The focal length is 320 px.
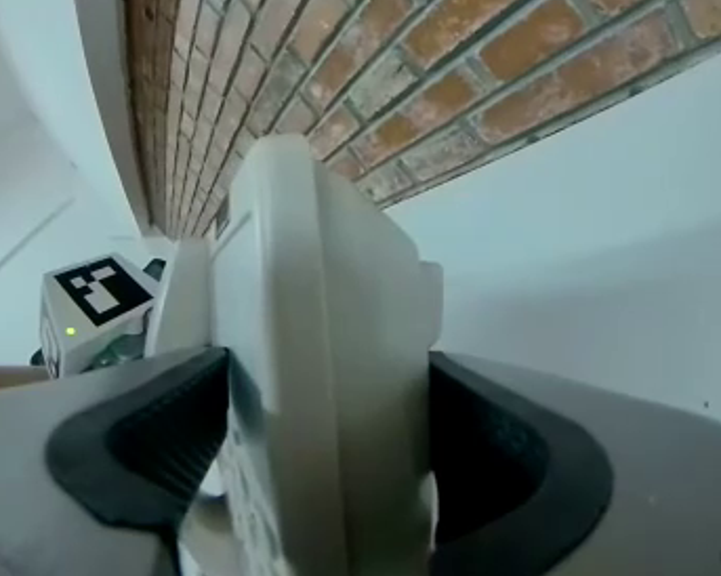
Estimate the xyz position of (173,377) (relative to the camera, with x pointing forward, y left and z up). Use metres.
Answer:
(0.073, 0.045, -0.024)

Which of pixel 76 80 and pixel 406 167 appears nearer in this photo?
pixel 406 167

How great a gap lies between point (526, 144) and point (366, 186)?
10.86 inches

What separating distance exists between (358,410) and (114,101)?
41.02 inches

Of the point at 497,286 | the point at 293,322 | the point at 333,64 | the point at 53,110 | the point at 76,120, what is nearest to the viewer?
the point at 293,322

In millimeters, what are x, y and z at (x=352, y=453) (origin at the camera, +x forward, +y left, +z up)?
(80, 2, -42)

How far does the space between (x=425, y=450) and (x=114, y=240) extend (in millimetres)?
2978

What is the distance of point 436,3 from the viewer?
0.23m

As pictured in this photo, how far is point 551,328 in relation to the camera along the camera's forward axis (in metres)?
0.22

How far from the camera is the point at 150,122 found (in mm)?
815

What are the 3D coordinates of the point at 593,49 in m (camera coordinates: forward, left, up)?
(0.199, -0.219, 0.194)

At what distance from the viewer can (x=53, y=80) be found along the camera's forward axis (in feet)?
2.22

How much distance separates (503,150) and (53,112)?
2.09m

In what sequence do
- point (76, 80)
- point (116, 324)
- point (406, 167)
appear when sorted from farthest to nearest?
1. point (76, 80)
2. point (406, 167)
3. point (116, 324)

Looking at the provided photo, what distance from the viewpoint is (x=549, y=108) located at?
0.27m

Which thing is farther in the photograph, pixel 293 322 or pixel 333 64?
pixel 333 64

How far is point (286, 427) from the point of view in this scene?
2.84 inches

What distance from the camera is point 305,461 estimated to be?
73 mm

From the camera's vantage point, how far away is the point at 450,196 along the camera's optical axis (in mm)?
393

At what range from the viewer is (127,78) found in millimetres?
602

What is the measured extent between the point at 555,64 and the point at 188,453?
37.1 centimetres

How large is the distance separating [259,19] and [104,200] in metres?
2.74

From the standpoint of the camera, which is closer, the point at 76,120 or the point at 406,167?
the point at 406,167
